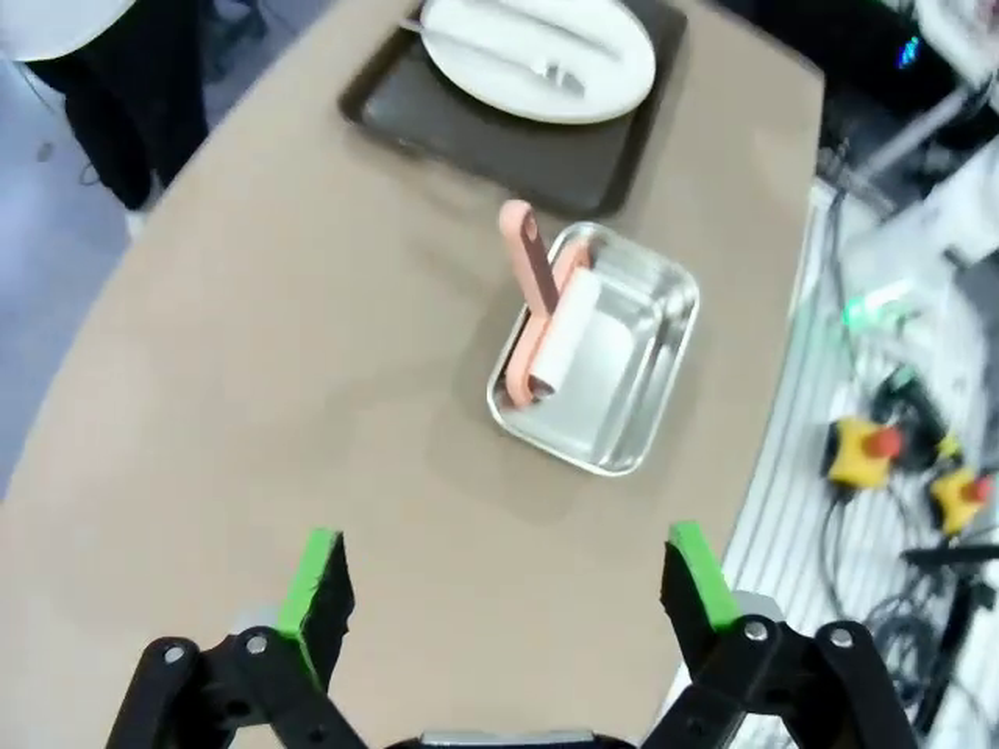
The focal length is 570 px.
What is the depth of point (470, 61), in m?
0.509
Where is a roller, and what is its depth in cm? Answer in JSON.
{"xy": [547, 312], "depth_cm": 40.3}
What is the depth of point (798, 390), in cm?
67.0
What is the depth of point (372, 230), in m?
0.473
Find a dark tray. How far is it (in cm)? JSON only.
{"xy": [470, 141], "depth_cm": 50.6}
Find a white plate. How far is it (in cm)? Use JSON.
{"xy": [612, 66], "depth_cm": 55.0}
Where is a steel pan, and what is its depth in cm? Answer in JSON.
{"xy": [654, 331], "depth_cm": 48.5}
